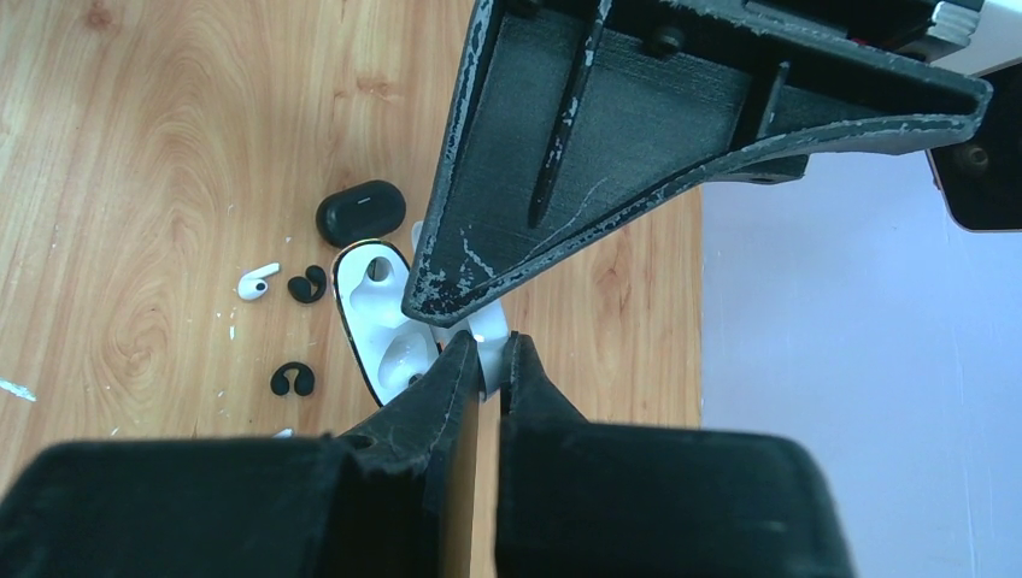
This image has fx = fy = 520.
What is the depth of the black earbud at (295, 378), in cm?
32.2
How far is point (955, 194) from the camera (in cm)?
14.8
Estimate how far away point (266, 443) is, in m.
0.034
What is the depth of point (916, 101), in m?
0.098
